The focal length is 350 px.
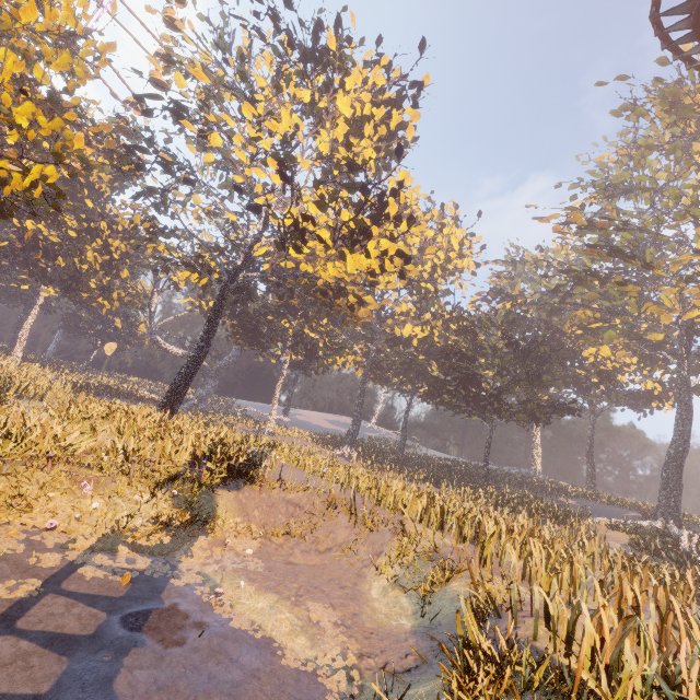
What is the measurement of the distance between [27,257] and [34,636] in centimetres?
4552

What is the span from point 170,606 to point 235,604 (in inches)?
52.1

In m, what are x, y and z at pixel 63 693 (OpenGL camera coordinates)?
(-3.70, -4.45, -4.52)

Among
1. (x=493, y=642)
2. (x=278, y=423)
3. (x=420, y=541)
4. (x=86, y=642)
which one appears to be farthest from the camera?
(x=278, y=423)

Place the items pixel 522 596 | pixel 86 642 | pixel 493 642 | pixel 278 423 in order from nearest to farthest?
pixel 86 642 < pixel 493 642 < pixel 522 596 < pixel 278 423

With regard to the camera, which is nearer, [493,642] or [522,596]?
[493,642]

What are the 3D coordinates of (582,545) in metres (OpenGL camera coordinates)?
(10.94, -9.19, -16.47)

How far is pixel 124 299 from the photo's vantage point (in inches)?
1825

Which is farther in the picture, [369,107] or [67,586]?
[369,107]

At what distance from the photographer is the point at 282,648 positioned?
21.9ft

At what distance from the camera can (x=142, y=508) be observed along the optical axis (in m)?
9.55

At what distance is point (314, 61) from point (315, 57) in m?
0.25

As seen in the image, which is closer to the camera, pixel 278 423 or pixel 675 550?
pixel 675 550

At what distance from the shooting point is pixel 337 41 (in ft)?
69.1

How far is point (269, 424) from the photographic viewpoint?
1829 inches

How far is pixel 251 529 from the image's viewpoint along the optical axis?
35.0 ft

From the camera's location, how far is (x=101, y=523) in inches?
351

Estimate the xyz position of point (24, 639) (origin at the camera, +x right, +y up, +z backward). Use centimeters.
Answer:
(-483, -429, -519)

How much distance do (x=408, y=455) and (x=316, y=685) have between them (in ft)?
137

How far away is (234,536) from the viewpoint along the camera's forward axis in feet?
34.1

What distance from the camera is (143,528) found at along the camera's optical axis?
916 centimetres

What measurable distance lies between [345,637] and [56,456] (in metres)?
9.84

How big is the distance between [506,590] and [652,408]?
177ft
